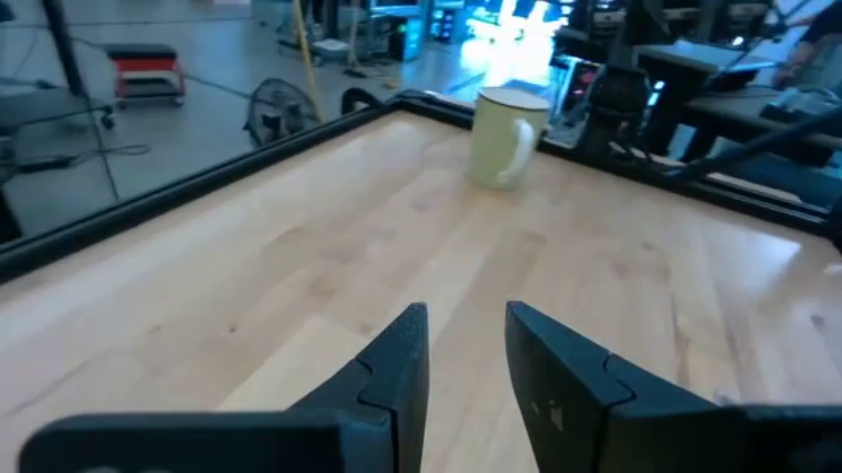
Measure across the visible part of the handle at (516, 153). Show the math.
Real span ≈ 8.4 cm
Endpoints: (508, 182), (527, 121)
Apparent span = sqrt((527 - 508)^2 + (182 - 121)^2) = 64 px
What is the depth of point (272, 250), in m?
0.405
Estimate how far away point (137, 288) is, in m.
0.339
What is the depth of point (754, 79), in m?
1.206
